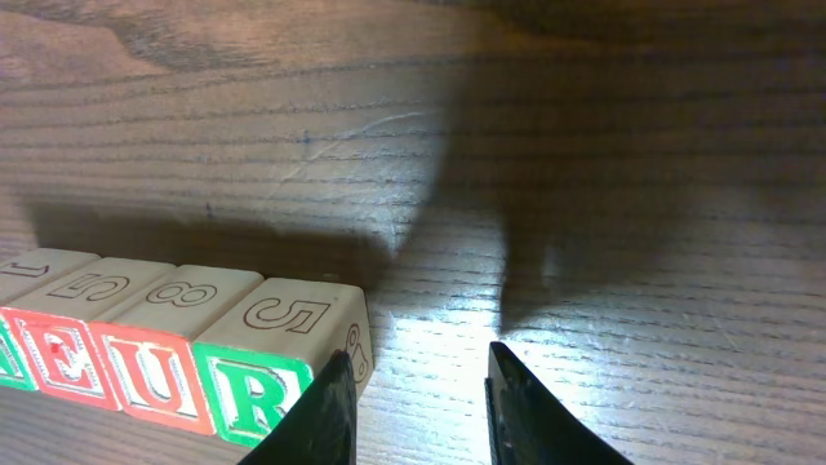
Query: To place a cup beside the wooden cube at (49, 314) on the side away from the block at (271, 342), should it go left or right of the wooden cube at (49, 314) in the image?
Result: Left
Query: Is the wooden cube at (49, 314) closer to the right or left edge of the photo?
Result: Left
